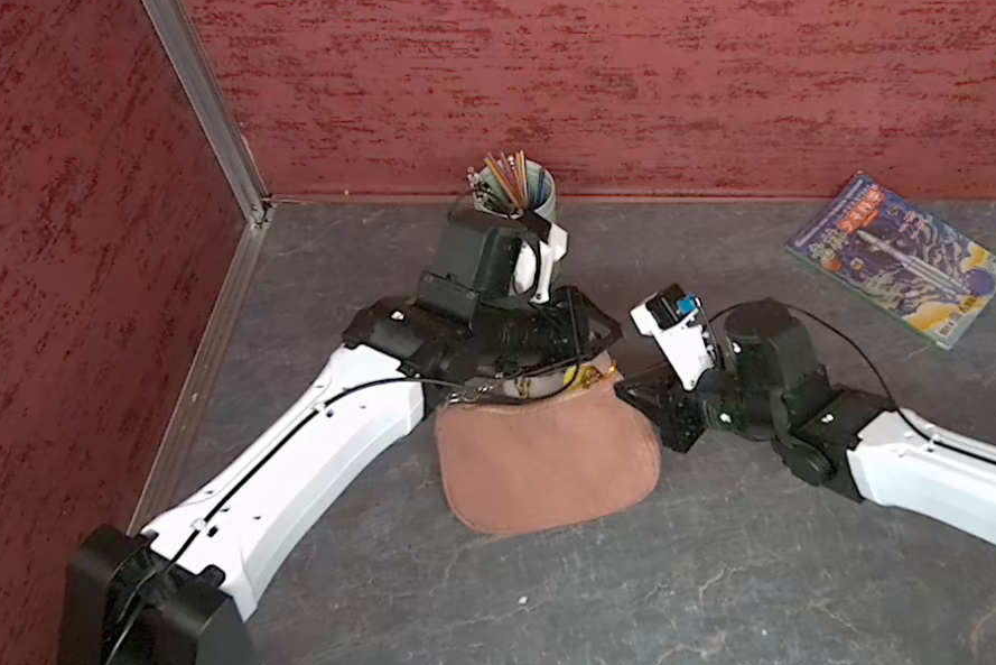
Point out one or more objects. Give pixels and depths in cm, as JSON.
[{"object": "colourful comic book", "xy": [864, 236], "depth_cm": 118.6}]
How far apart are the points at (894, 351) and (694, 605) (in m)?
0.437
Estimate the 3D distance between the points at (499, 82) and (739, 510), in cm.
63.4
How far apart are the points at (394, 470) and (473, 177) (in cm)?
36.7
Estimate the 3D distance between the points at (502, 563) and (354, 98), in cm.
65.8
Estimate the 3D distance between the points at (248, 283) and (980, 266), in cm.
104.4
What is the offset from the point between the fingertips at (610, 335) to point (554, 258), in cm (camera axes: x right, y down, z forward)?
-5.2, -7.5, -4.6
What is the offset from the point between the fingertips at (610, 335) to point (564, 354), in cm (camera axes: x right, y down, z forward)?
-4.0, 0.9, -9.8
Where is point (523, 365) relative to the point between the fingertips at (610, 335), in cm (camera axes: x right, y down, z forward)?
-7.4, 1.8, -10.2
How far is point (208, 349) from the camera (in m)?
1.120
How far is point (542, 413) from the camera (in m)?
0.871
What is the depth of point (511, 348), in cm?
67.4
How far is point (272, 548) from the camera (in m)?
0.464
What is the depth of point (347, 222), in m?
1.216
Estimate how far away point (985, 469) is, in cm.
54.4
